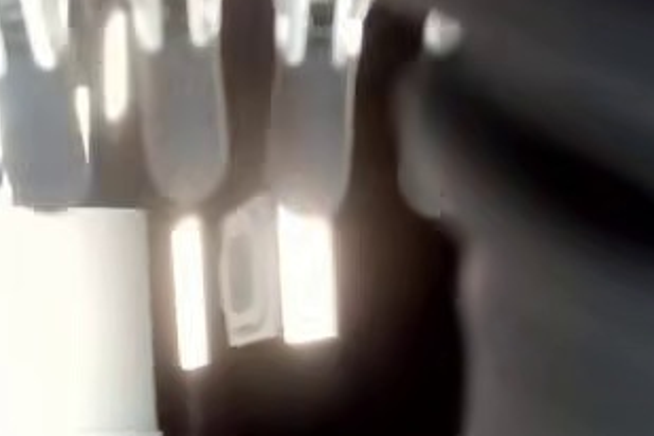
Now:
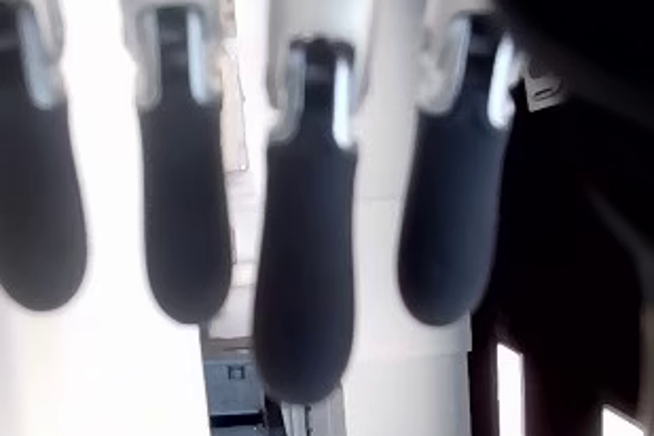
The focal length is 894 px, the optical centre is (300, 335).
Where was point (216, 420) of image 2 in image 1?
out of view
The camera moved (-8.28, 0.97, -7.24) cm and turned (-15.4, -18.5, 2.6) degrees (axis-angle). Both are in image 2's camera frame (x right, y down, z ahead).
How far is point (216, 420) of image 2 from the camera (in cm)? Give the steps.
Same point in image 1: out of view, so can't triangulate
Estimated depth ≈ 534.6 cm
